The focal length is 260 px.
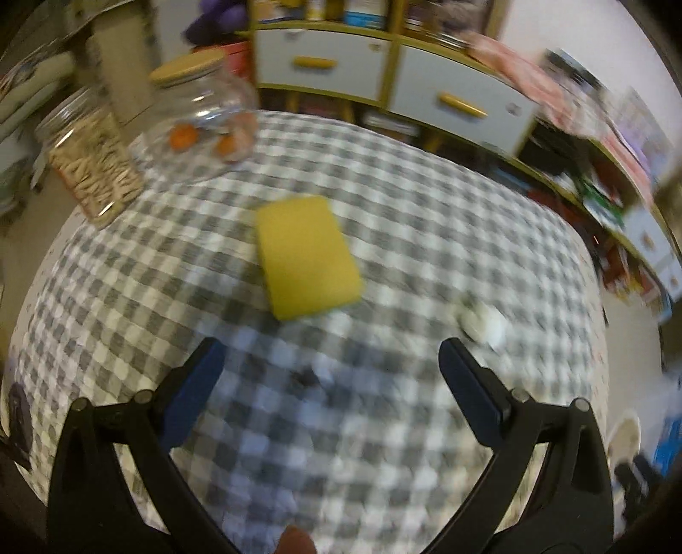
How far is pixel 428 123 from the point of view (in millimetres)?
568

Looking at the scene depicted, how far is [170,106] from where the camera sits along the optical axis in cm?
17.8

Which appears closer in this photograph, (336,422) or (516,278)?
(336,422)

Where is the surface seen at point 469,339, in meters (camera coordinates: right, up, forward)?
(0.112, -0.057, 0.185)

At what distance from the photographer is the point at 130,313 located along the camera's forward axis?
0.17 m

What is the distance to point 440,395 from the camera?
16.3 centimetres

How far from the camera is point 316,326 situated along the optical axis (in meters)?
0.18

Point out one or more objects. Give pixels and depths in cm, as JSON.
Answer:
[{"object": "grey checked tablecloth", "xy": [384, 213], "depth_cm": 23.8}, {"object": "yellow sponge", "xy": [306, 255], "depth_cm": 17.1}, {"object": "crumpled white tissue", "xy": [484, 323], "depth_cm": 17.3}]

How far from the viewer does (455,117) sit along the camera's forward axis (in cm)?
52.2

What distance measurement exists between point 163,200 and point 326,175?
175 millimetres

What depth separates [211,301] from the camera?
0.18m

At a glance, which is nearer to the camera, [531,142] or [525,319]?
[525,319]

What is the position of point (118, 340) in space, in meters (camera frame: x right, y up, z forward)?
(-0.172, -0.059, 0.155)

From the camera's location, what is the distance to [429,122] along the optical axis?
1.856 feet

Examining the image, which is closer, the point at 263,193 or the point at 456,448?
the point at 456,448

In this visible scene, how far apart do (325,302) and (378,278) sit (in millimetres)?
59

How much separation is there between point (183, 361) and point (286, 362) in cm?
7.6

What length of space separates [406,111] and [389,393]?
0.65 m
